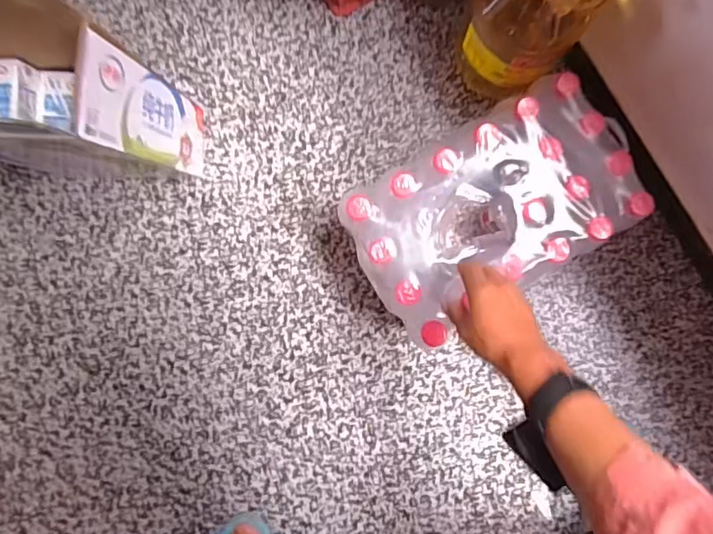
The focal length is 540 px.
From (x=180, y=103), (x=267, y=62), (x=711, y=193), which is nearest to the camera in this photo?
(x=711, y=193)

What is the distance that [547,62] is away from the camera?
0.660 m

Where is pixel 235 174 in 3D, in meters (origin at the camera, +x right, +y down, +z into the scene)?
(-0.192, -0.155, 0.896)

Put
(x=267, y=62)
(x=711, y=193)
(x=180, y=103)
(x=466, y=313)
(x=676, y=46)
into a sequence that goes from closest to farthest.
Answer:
(x=466, y=313)
(x=676, y=46)
(x=711, y=193)
(x=180, y=103)
(x=267, y=62)

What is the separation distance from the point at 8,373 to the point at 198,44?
1.979 feet

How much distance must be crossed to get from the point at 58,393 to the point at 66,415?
37 millimetres

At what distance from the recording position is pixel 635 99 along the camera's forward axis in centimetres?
72.2

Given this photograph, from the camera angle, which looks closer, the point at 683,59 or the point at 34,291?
the point at 683,59

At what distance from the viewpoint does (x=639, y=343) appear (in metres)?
0.843

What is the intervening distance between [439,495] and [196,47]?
828 mm

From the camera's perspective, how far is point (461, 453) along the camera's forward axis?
34.76 inches

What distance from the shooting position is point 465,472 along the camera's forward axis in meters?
0.884

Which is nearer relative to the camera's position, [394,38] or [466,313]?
[466,313]

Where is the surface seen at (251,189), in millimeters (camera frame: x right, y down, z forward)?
(-165, -131, 895)

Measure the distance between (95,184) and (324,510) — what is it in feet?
2.085

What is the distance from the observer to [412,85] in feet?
2.820

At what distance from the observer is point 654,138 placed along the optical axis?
73.3 cm

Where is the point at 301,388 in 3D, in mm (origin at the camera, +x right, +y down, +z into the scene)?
(-80, 190, 904)

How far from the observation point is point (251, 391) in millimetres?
909

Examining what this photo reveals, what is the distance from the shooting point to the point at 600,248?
2.756 feet

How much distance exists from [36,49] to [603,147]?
71.7cm

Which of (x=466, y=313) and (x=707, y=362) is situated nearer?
(x=466, y=313)

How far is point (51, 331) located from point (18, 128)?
483mm
